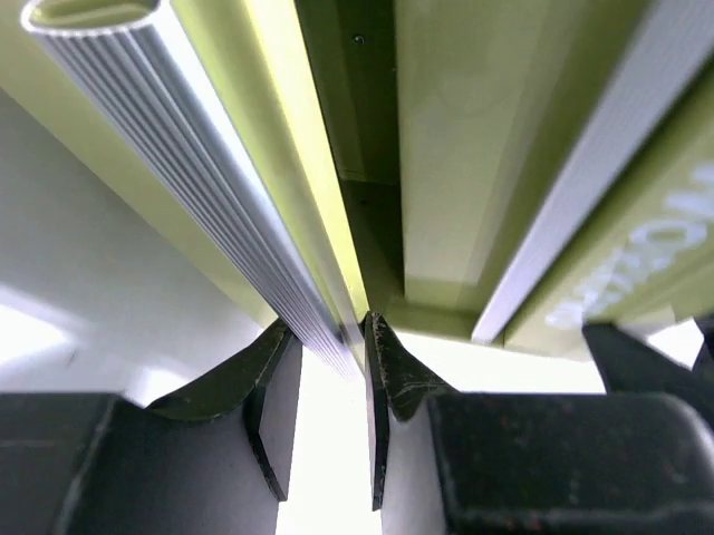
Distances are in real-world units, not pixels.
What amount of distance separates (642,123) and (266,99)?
76mm

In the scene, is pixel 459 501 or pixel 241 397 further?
pixel 241 397

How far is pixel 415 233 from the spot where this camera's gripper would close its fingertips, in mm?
57

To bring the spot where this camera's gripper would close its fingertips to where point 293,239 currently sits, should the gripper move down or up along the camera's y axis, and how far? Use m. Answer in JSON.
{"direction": "up", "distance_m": 0.023}

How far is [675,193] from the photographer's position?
104 mm

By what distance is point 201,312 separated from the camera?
7.89 inches

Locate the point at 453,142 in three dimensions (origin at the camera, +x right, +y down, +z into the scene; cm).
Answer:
(3.0, -3.7, 12.4)

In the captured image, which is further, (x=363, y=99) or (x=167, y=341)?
(x=363, y=99)

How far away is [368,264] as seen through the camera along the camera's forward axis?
10.76 inches

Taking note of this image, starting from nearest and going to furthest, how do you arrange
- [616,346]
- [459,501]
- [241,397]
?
[459,501], [241,397], [616,346]

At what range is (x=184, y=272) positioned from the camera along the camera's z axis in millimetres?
183

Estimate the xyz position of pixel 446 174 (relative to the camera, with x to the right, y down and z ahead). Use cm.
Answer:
(3.1, -3.1, 13.9)

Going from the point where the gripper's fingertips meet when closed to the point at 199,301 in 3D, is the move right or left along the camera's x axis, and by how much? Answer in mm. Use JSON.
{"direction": "left", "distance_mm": 62}

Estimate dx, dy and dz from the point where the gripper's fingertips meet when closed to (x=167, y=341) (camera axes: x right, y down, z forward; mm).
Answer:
(-68, 12, 28)

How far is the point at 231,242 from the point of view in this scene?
0.078 m

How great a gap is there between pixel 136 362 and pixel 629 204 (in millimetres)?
166

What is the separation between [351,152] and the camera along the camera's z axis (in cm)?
24.4

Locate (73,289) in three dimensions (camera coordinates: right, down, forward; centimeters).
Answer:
(-8.1, 0.5, 12.7)

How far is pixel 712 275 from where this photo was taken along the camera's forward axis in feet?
0.446

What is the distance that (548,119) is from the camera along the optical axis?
0.346ft

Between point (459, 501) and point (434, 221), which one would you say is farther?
point (434, 221)

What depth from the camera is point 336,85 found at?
203 millimetres

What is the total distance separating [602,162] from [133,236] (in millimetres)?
141

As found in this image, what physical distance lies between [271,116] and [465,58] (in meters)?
0.059

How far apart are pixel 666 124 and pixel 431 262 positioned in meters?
0.120

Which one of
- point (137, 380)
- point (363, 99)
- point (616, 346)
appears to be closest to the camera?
point (137, 380)

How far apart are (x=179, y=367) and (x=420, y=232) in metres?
0.117
